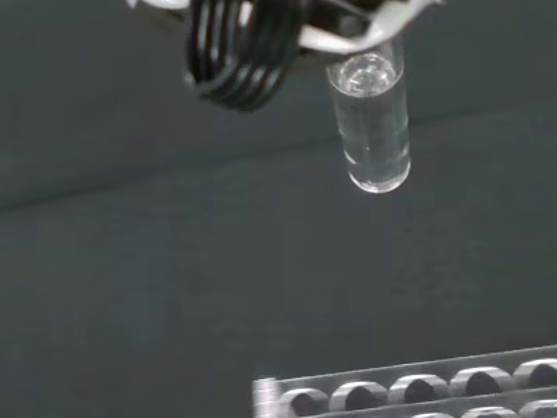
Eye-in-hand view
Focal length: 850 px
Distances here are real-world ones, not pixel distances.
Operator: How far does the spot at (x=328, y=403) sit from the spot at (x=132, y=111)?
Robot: 11.2 in.
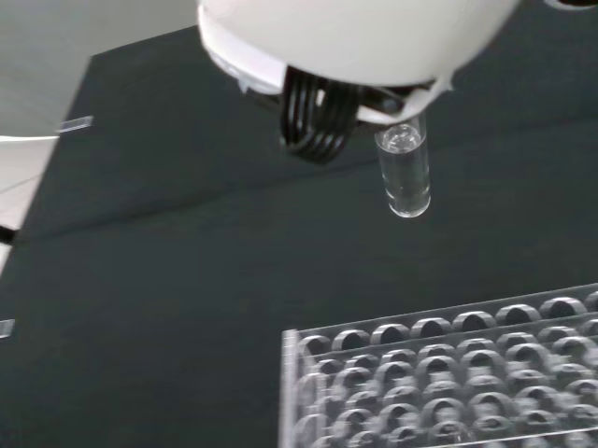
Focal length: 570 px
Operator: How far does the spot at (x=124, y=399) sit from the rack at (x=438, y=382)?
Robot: 9.5 in.
